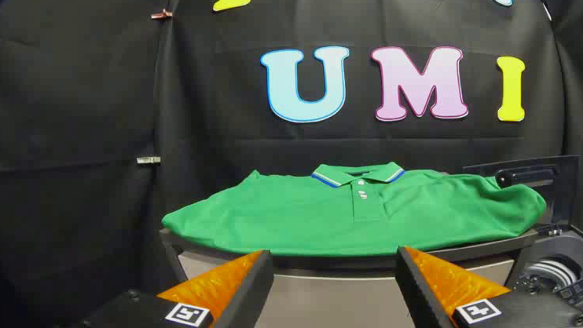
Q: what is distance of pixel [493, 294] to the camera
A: Along the camera's viewing axis, pixel [493, 294] is 2.8 inches out.
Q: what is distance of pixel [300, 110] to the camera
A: Along the camera's viewing axis, pixel [300, 110] is 34.7 inches out.
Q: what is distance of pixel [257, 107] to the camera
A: Along the camera's viewing axis, pixel [257, 107] is 35.6 inches out.
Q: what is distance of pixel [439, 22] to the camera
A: Along the camera's viewing axis, pixel [439, 22] is 28.4 inches out.
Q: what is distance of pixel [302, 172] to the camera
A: Along the camera's viewing axis, pixel [302, 172] is 36.3 inches out.
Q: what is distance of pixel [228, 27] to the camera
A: Along the camera's viewing axis, pixel [228, 27] is 34.1 inches out.
